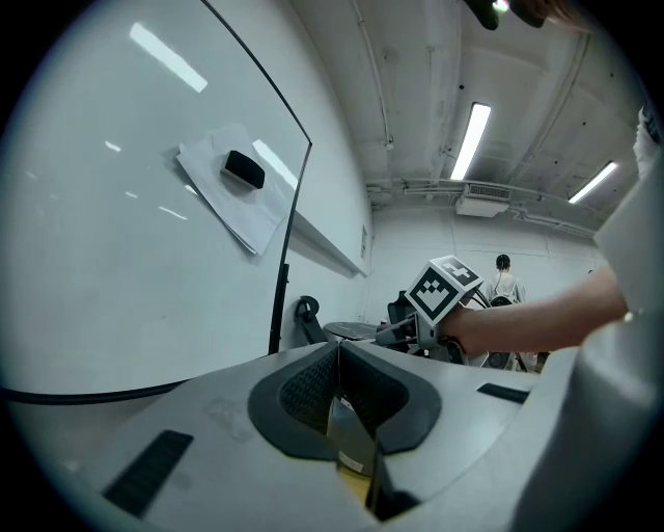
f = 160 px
(1) Tell which is farther away: the spot at (465, 262) or the spot at (449, 293).
Solution: In this photo, of the spot at (465, 262) and the spot at (449, 293), the more distant one is the spot at (465, 262).
(2) Compare the spot at (324, 366) with the spot at (298, 243): which one is closer to the camera?
Solution: Of the spot at (324, 366) and the spot at (298, 243), the one in front from the camera's view is the spot at (324, 366).
(3) In the actual world, the spot at (340, 258) is how far from the spot at (331, 202)?
Solution: The estimated distance from the spot at (331, 202) to the spot at (340, 258) is 27.6 inches.
